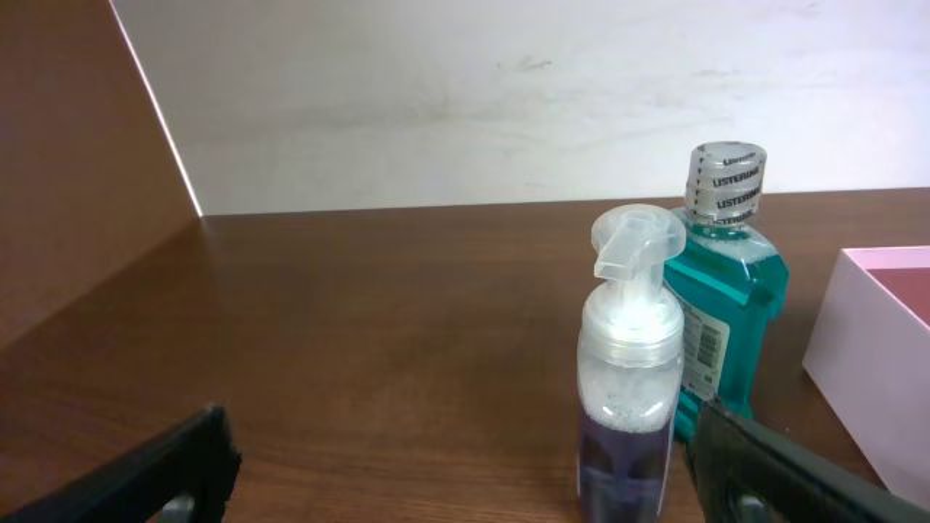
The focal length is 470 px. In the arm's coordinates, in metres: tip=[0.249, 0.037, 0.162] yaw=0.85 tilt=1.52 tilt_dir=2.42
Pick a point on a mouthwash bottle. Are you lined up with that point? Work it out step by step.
Mouthwash bottle: pixel (727, 311)
Spot straight below the gripper: below the image
Offset right in the image ≈ 0.120 m
Offset up in the image ≈ 0.118 m
Image right, in the arm's axes = (cos(yaw), sin(yaw)) = (cos(0.85), sin(0.85)) = (0.660, 0.751)
Image up, in the arm's axes = (-sin(yaw), cos(yaw)) = (-0.751, 0.660)
Move = offset right × image right + offset up × image up = 0.120 × (0.660, 0.751) + 0.118 × (-0.751, 0.660) = (-0.009, 0.168) m
Target = tip + move = (0.249, 0.037) + (-0.009, 0.168) = (0.240, 0.205) m
Length of the move = √((-0.009)² + 0.168²) = 0.168 m
Lined up (within 0.02 m)? 0.168 ≥ 0.02, so no
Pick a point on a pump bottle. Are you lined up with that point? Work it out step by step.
Pump bottle: pixel (628, 392)
Spot straight below the gripper: below the image
Offset right in the image ≈ 0.061 m
Offset up in the image ≈ 0.078 m
Image right, in the arm's axes = (cos(yaw), sin(yaw)) = (cos(0.85), sin(0.85)) = (0.660, 0.751)
Image up, in the arm's axes = (-sin(yaw), cos(yaw)) = (-0.751, 0.660)
Move = offset right × image right + offset up × image up = 0.061 × (0.660, 0.751) + 0.078 × (-0.751, 0.660) = (-0.018, 0.097) m
Target = tip + move = (0.249, 0.037) + (-0.018, 0.097) = (0.231, 0.134) m
Length of the move = √((-0.018)² + 0.097²) = 0.099 m
Lined up (within 0.02 m)? 0.099 ≥ 0.02, so no
